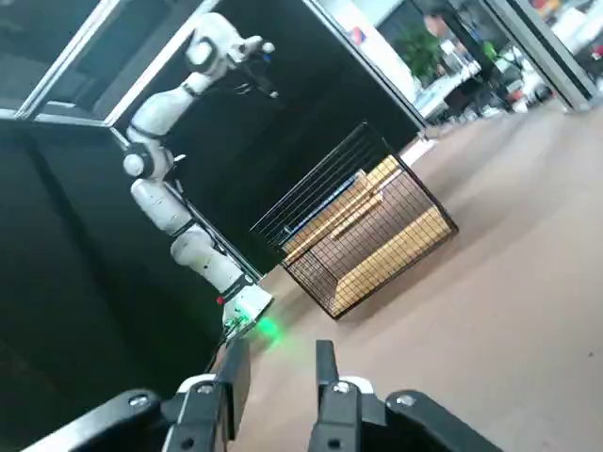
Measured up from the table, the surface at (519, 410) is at 0.0 cm.
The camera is 26.1 cm above the table.
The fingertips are 21.1 cm off the table.
